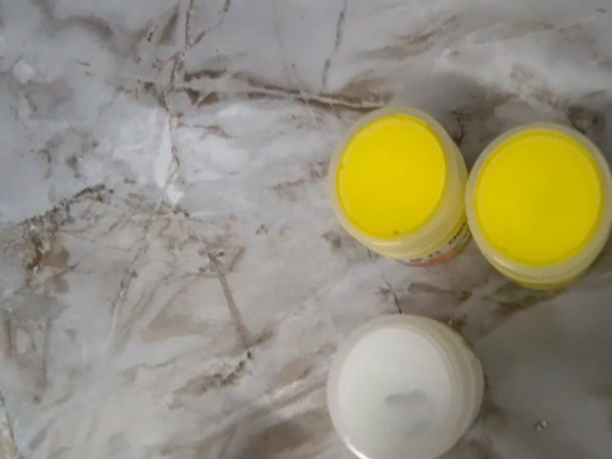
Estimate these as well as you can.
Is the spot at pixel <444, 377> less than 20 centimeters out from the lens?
yes
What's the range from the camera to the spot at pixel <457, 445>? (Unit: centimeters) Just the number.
14.3
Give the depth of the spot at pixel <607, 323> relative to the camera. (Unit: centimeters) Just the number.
13.0
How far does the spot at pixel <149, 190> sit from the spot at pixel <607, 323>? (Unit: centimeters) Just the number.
15.7
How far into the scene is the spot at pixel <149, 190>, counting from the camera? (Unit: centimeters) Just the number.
20.7
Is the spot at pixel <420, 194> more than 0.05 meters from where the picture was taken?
yes
